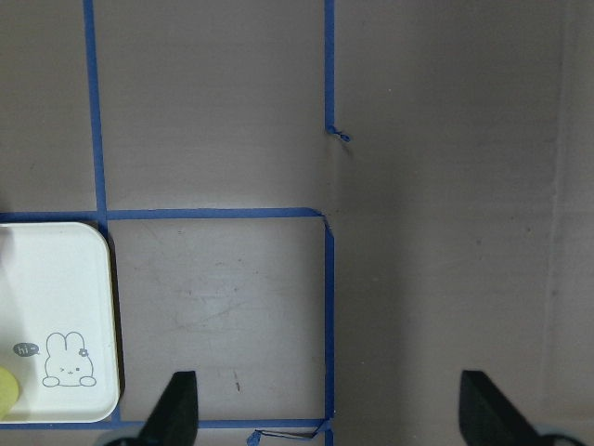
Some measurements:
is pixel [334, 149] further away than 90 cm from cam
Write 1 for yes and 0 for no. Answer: 0
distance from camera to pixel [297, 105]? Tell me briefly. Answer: About 43.4 cm from the camera.
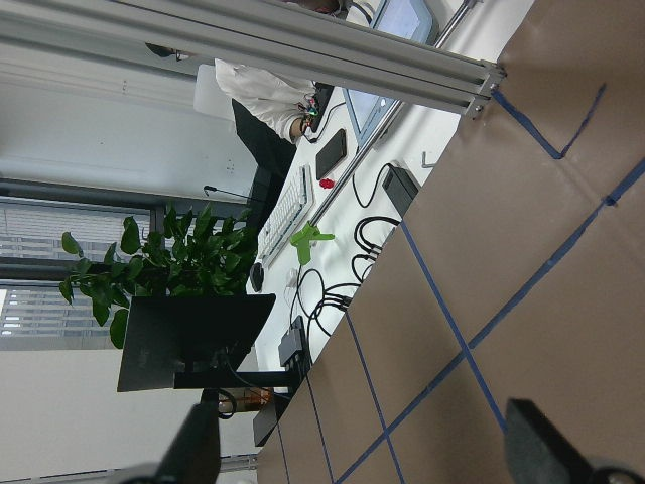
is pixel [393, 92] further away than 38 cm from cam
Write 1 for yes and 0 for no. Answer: 1
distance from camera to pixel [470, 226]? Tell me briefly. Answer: About 59.7 cm from the camera.
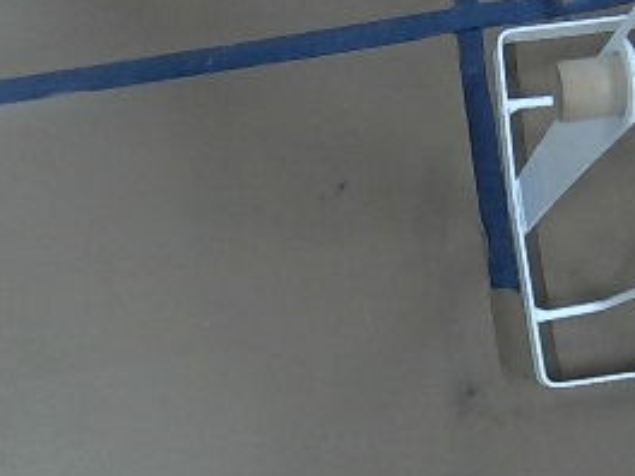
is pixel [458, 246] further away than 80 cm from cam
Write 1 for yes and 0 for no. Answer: 0
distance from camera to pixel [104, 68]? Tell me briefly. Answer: About 43.6 cm from the camera.
